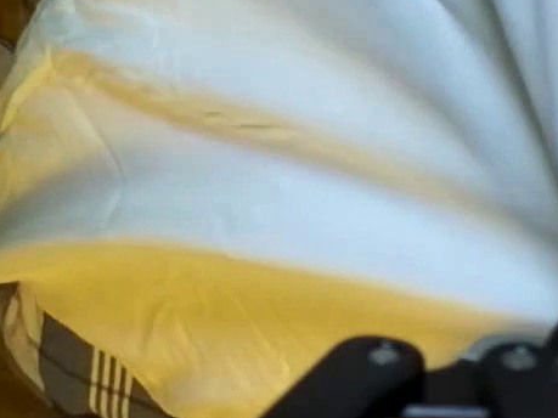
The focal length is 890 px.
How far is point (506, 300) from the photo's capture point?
13.9 centimetres

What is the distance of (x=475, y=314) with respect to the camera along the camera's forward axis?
141 millimetres

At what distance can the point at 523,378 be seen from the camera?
116mm

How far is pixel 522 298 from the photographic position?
13.8 centimetres

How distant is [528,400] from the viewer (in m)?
0.110

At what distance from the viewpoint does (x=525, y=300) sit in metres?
0.138

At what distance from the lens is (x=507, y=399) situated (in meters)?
0.111
